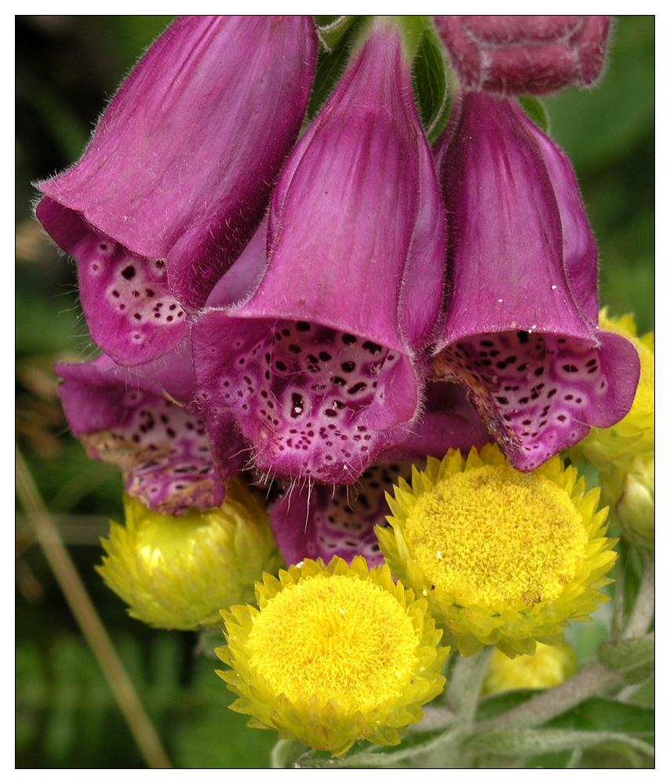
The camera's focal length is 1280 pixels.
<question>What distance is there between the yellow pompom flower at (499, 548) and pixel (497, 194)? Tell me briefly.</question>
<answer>It's about 3.7 centimetres.</answer>
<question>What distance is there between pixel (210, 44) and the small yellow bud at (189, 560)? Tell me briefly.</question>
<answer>It's about 5.8 centimetres.</answer>
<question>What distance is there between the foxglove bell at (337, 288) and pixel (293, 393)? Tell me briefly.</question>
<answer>It's about 1.5 centimetres.</answer>
